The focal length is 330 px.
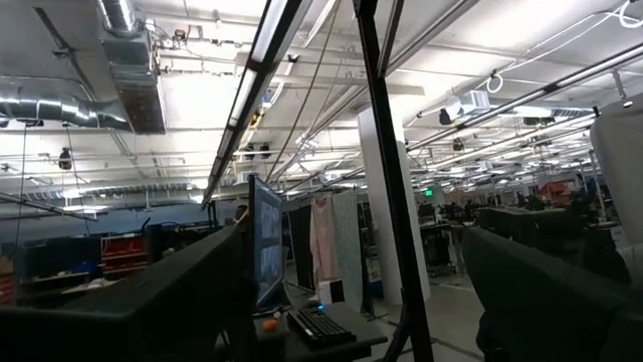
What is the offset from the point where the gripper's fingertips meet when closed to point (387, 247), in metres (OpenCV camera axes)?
(0.801, 0.804, 4.097)

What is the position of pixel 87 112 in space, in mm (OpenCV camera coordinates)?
(-2453, -745, 3339)

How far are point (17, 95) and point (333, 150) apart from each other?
3.886 metres

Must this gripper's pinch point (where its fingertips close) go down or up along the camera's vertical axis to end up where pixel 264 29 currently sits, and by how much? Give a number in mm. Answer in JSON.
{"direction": "up", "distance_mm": 882}

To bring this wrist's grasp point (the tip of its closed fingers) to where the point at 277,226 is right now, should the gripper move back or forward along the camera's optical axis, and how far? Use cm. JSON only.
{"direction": "forward", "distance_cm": 131.9}

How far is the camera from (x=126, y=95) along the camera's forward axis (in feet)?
9.710

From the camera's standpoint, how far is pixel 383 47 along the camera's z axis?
79.6 cm

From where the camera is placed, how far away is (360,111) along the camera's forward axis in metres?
4.591

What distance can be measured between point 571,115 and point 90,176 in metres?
7.902

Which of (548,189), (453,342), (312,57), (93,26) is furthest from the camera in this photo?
(548,189)

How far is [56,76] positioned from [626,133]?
14.638 feet

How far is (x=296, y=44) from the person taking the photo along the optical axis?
3169mm

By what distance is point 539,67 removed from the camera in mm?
4355

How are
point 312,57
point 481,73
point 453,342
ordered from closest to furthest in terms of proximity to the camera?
point 453,342, point 312,57, point 481,73

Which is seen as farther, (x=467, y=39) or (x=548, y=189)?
(x=548, y=189)

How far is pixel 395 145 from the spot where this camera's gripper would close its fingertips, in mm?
705

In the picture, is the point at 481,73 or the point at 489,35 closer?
the point at 489,35

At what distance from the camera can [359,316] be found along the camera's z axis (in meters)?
1.307

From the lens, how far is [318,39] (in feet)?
10.378

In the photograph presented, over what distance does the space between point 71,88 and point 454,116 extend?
15.848ft

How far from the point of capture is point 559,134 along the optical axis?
546.2 cm

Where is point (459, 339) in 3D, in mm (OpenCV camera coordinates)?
(1254, 1440, 2997)

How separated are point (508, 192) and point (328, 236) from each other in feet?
10.642

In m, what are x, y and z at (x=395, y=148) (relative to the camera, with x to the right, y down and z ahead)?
(0.171, -0.086, 0.786)

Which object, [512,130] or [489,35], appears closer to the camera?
[489,35]

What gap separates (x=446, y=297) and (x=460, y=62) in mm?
3022

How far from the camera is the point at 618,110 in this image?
1.673m
